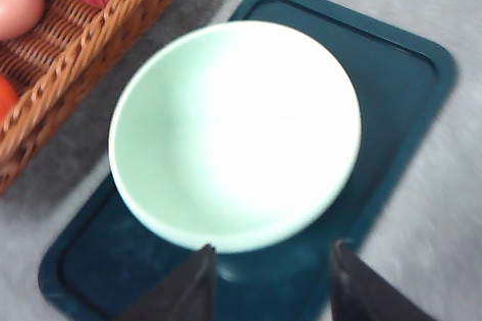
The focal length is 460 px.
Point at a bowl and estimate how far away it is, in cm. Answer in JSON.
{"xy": [235, 127], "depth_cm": 29.6}
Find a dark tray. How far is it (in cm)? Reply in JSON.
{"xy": [106, 260], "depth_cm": 28.2}
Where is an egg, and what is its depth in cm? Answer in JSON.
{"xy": [2, 6], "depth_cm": 32.8}
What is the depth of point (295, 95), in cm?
27.7
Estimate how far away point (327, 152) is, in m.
0.26
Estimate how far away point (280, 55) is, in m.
0.27
